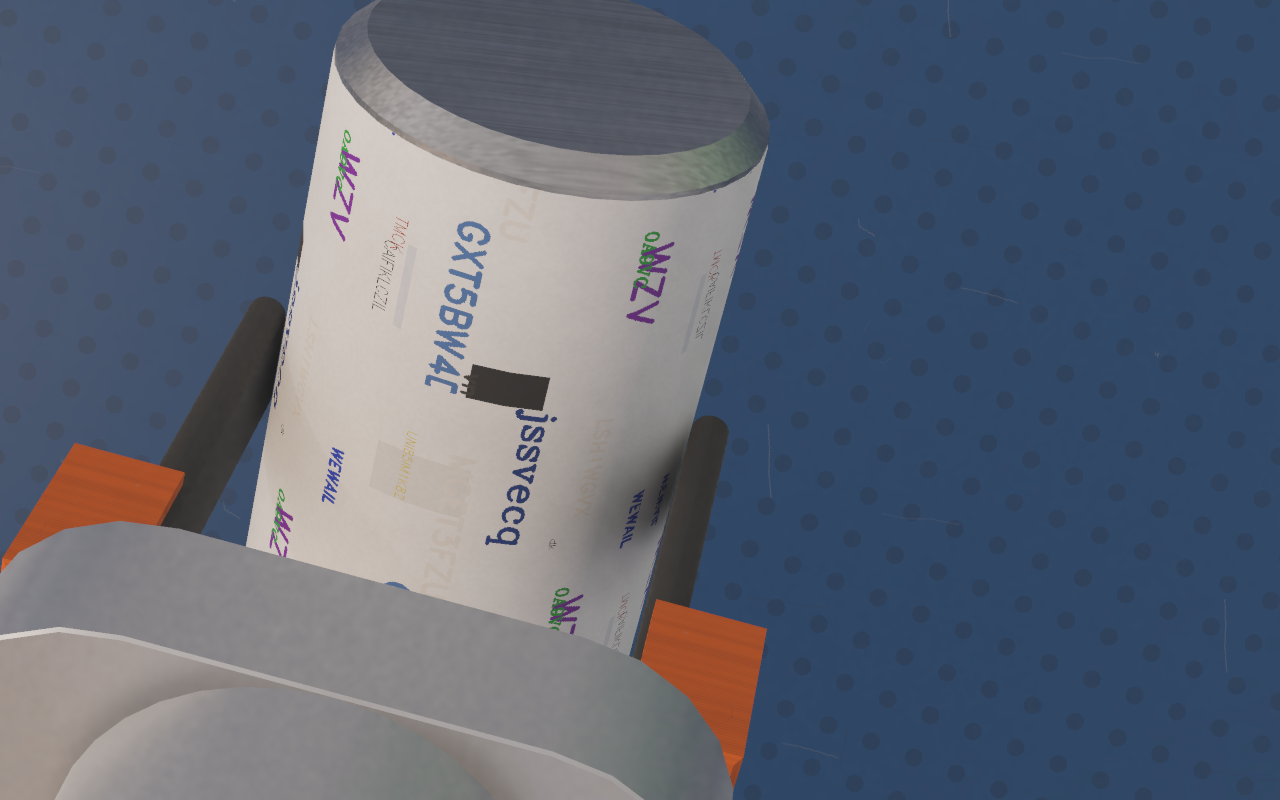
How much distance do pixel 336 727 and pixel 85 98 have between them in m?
1.06

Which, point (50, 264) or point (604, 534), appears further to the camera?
point (50, 264)

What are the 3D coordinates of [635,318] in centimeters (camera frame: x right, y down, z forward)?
(-0.1, -1.2, 39.8)

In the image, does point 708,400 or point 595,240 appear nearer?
point 595,240

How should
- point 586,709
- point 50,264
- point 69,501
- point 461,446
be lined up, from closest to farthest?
point 586,709, point 69,501, point 461,446, point 50,264

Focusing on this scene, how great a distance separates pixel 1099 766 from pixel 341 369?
3.271ft

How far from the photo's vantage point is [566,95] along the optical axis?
1.306 feet

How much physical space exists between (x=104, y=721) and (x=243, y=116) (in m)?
1.02

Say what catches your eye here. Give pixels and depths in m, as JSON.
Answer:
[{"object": "can", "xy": [507, 303], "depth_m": 0.392}]

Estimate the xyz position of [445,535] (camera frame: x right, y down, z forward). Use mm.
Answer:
(-29, 20, 413)

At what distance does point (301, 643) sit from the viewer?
329mm

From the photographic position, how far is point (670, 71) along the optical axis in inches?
16.26

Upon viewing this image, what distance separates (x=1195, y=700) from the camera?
134.8 centimetres

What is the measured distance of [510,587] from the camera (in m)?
0.42

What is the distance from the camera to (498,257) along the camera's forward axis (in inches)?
15.28

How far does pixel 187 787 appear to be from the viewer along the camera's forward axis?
11.97 inches

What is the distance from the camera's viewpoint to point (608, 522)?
0.42m

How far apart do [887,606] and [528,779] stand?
103.1 centimetres
